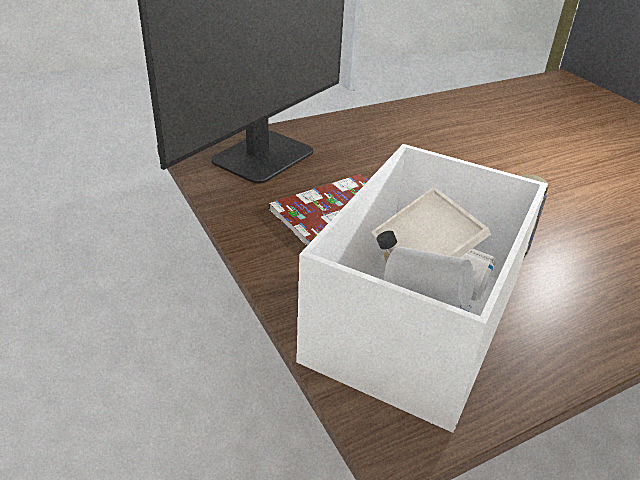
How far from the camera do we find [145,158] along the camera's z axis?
2.96 metres

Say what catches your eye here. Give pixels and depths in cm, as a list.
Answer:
- tray (435, 226): 93.0 cm
- cup (431, 275): 76.0 cm

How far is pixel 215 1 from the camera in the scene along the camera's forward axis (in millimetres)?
1129

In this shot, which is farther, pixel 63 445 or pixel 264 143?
pixel 63 445

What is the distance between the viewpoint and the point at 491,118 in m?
1.70

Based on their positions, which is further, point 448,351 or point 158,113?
point 158,113

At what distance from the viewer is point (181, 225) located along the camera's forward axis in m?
2.52

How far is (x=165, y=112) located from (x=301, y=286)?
0.52 m

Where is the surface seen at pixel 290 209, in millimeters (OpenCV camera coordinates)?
(-63, -65, 1248)

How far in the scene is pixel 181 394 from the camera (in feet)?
5.95

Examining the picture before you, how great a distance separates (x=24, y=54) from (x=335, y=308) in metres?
3.67

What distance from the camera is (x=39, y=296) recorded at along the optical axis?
6.991 feet

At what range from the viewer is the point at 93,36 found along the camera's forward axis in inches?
147.42

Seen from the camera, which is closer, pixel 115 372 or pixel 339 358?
pixel 339 358

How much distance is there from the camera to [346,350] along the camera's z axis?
2.822 feet

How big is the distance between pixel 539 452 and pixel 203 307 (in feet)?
3.93

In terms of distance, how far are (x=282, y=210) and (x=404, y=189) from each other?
0.903ft

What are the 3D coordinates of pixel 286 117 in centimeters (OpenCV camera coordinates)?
(-19.4, -71.1, 340.2)
